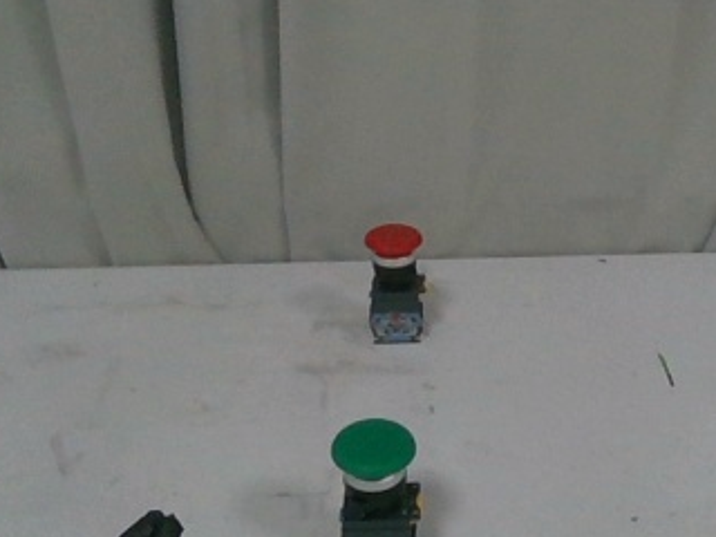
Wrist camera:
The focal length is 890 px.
Estimate the real-world distance between pixel (x=283, y=428) and pixel (x=571, y=368). Tell me briefly.
=> About 19.0 cm.
Estimate the real-world distance between pixel (x=517, y=186) and pixel (x=448, y=307). Tell me briefly.
=> About 10.8 cm.
Estimate the real-world distance between pixel (x=468, y=437) and pixel (x=549, y=468). Tell me briefly.
=> About 5.2 cm.
Give me the range from the camera to pixel (x=549, y=468). Tell me briefly.
=> Looks like 48.8 cm.
What's the z-distance of pixel (x=571, y=368) from the camera? Answer in a sentence.
=> It's about 57.1 cm away.
how far away is pixel (x=526, y=195) from the camera in this shot
Answer in a sentence.
=> That's 67.1 cm.
